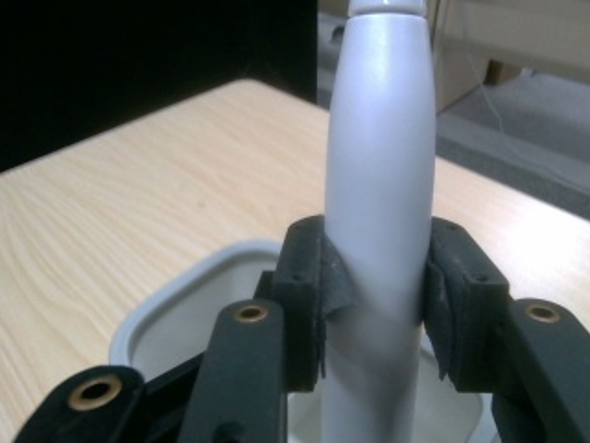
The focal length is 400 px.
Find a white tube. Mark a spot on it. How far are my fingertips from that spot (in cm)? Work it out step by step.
Where the fingertips would meet: pixel (366, 244), depth ~ 11.2 cm
White tube: pixel (382, 107), depth ~ 8.1 cm
Ahead = object depth - fingertip depth = 8.1 - 11.2 = -3.1 cm
Right of the fingertips ~ 0.1 cm
Down from the fingertips ~ -3.0 cm
Distance = sqrt(ahead**2 + right**2 + down**2) = sqrt((-3.1)**2 + 0.1**2 + (-3.0)**2) = 4.3 cm
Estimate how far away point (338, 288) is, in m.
0.084
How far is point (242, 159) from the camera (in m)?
0.401
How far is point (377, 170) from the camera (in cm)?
8.3
